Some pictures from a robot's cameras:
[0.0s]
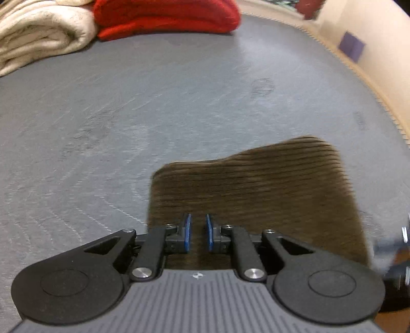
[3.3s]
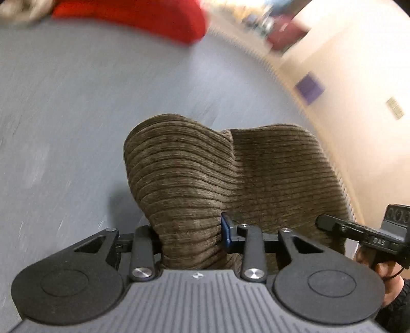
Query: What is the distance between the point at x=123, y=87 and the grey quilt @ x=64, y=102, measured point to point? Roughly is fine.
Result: Approx. 12 cm.
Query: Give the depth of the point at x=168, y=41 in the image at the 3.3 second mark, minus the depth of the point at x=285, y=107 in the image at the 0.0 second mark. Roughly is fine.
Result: 23 cm.
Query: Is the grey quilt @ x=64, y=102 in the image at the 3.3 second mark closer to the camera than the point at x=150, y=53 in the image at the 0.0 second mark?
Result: Yes.
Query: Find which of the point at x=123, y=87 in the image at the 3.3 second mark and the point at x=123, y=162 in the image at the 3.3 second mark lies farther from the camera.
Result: The point at x=123, y=87 in the image at the 3.3 second mark.
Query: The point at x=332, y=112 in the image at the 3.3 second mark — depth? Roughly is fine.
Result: Approx. 117 cm.
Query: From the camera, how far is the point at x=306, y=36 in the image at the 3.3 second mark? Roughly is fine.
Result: Approx. 104 cm.
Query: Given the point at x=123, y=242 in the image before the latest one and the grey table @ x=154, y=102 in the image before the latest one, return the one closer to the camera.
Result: The point at x=123, y=242 in the image before the latest one.
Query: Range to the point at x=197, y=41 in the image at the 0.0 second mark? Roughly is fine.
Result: Approx. 57 cm.
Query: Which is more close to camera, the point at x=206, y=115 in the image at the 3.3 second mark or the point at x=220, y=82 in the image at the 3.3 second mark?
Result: The point at x=206, y=115 in the image at the 3.3 second mark.
